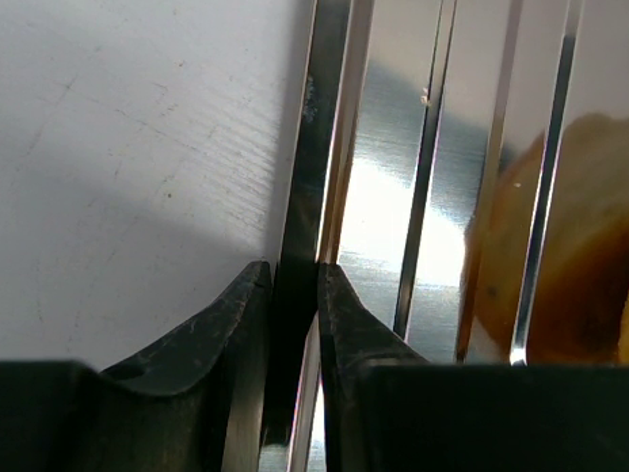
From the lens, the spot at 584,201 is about 178 mm away.
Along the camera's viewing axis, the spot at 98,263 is 139 mm out.
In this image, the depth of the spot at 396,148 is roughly 158 mm.
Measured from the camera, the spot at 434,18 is 155 mm away.
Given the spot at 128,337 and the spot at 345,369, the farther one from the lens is the spot at 128,337.
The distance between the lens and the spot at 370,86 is 153 mm.
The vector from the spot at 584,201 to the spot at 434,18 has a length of 80 mm.
